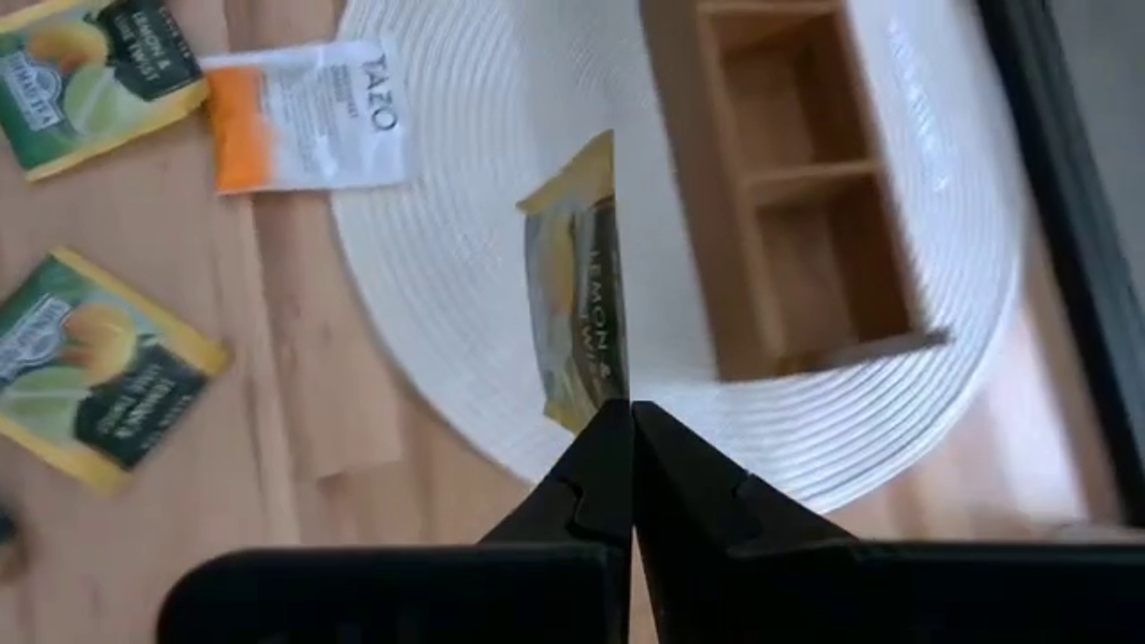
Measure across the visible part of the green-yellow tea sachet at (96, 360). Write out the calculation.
Physical span ≈ 6.6 cm
Edges: (37, 453), (138, 295)
Apparent span = √((138 − 37)² + (453 − 295)²) = 188 px
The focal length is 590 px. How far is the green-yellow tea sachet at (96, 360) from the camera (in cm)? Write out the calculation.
Depth = focal length × physical span ÷ apparent span = 590 × 6.6 ÷ 188 = 20.7 cm
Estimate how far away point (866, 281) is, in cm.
27.0
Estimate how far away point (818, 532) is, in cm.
6.0
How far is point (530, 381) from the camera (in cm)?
25.5
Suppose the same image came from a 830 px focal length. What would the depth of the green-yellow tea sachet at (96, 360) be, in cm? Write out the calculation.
Depth = focal length × physical span ÷ apparent span = 830 × 6.6 ÷ 188 = 29.1 cm
